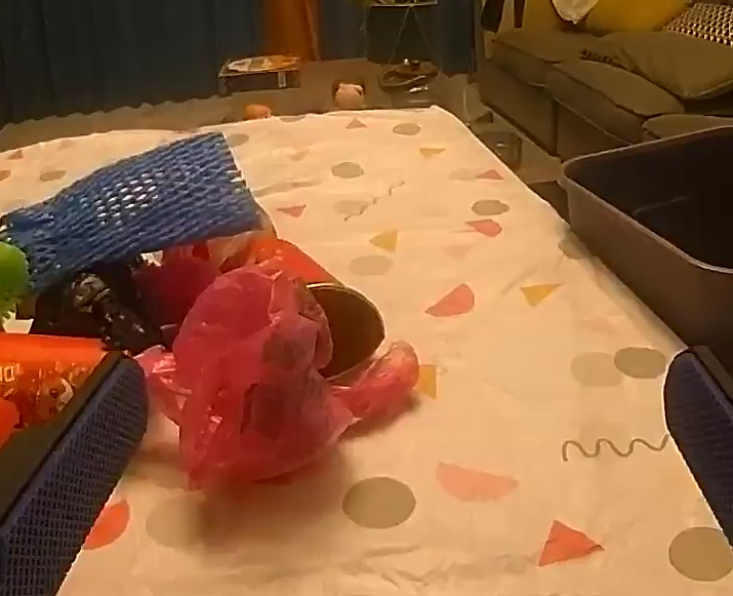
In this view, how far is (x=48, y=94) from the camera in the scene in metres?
3.071

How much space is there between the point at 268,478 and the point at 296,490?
0.016 m

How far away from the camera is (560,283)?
1.399 feet

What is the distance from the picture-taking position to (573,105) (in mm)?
1963

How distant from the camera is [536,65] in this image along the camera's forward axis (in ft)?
7.220

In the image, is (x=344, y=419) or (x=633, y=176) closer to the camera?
(x=344, y=419)

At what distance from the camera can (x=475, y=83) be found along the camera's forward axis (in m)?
3.192

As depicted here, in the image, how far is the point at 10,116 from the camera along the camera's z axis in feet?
10.113

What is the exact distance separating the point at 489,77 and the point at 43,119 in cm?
242.2

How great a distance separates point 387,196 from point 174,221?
0.248m

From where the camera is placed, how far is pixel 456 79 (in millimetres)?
3340

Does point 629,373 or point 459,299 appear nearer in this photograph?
point 629,373

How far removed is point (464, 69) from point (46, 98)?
93.62 inches

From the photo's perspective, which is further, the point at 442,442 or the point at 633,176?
the point at 633,176

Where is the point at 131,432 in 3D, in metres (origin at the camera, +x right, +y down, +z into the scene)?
(-0.041, 0.025, 0.105)

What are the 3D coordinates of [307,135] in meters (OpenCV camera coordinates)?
(-0.069, -0.184, 0.707)

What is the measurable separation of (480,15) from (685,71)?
1.269 meters

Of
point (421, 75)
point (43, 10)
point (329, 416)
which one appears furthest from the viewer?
point (43, 10)

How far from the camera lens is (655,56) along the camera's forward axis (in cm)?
177.5

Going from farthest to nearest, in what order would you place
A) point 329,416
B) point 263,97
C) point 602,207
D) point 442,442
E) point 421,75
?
point 263,97 > point 421,75 > point 602,207 > point 442,442 > point 329,416

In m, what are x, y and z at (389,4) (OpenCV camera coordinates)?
(0.050, -0.704, 1.415)

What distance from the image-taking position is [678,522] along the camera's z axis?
0.251 metres

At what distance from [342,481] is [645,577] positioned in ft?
0.472
